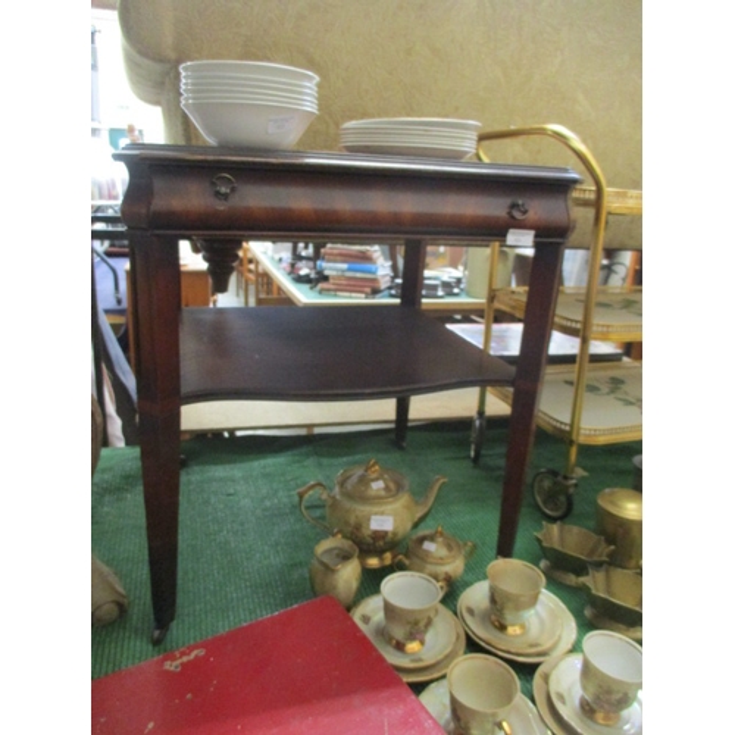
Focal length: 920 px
Input: Hey, how wide's the lustre sugar bowl at x=435, y=556? A rough figure will do.
Output: The lustre sugar bowl at x=435, y=556: about 10 centimetres.
Input: Ignore everything else; how wide is the lustre saucer at x=556, y=650? A rough figure will do.
Output: About 12 centimetres, judging by the image.
